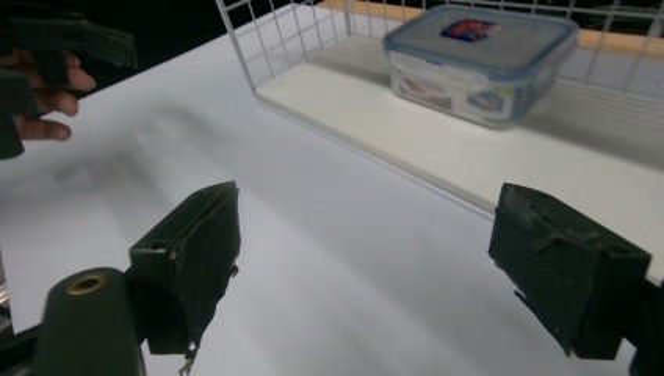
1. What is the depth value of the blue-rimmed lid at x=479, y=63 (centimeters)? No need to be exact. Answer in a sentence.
The blue-rimmed lid at x=479, y=63 appears at a camera distance of 23 cm.
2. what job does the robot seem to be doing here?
it's hard to say for sure, but it may be about to pick something up or put something down around the wire rack.
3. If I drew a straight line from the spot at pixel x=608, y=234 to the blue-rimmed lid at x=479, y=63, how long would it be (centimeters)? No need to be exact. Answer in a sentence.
Going straight from the spot at pixel x=608, y=234 to the blue-rimmed lid at x=479, y=63 covers 19 cm.
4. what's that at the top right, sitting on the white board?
it's a clear plastic food container with a blue-edged lid.
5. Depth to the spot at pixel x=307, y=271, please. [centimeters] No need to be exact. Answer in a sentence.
The estimated depth of the spot at pixel x=307, y=271 from the camera is 21 cm.
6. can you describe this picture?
an open dark gripper is over a white table, with a clear blue-rimmed plastic container in a white wire rack and part of a hand off to the left.
